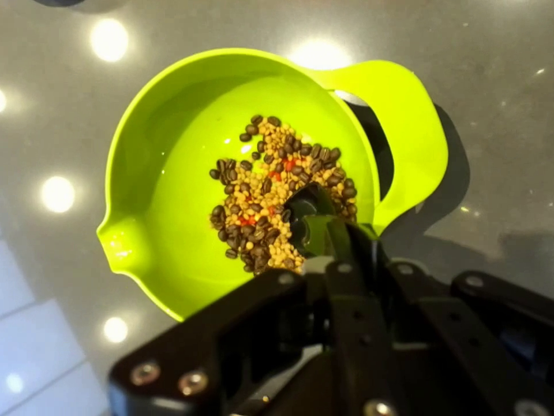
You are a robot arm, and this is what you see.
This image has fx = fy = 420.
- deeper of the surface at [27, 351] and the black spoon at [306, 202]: The surface at [27, 351]
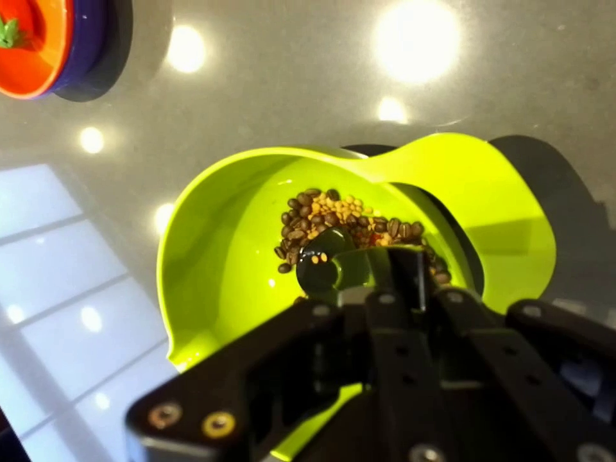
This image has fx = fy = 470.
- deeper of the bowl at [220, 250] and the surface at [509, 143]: The bowl at [220, 250]
